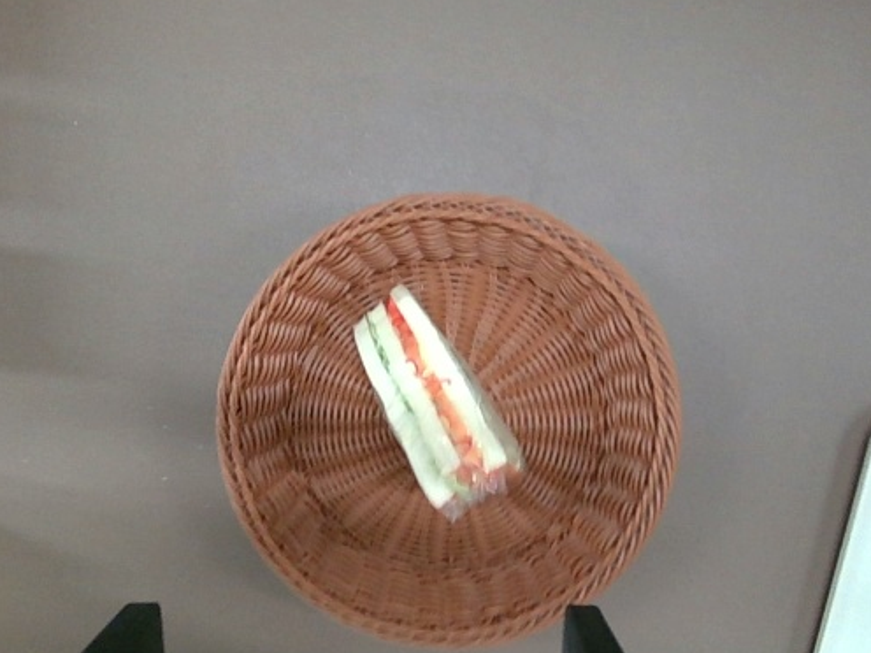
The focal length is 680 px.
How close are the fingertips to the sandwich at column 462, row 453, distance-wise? 20 centimeters.
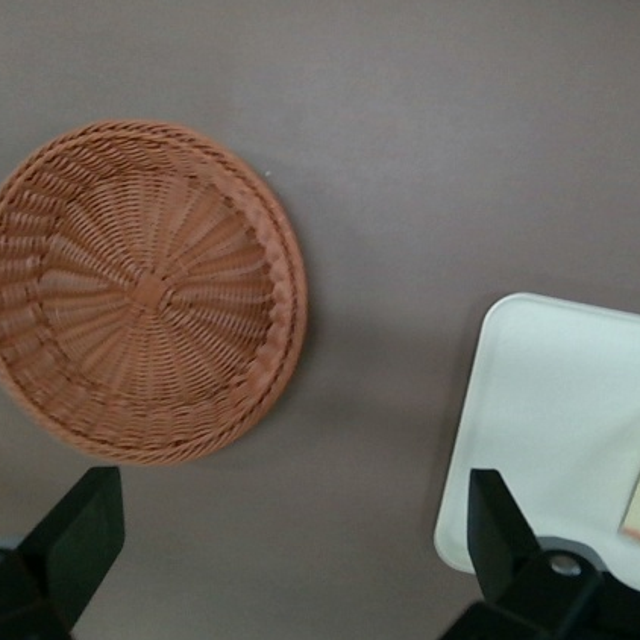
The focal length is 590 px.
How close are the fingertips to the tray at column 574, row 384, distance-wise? 43 centimeters.
